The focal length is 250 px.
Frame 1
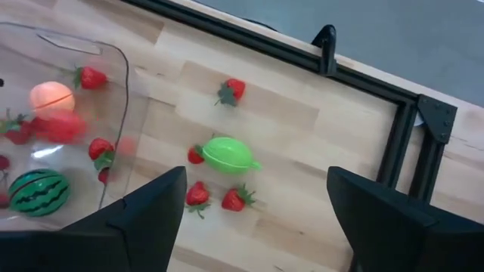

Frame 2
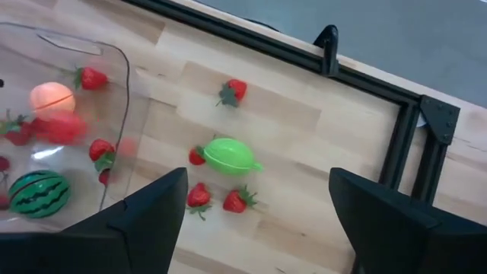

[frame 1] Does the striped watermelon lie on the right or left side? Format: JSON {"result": "left"}
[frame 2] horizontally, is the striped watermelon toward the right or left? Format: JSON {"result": "left"}
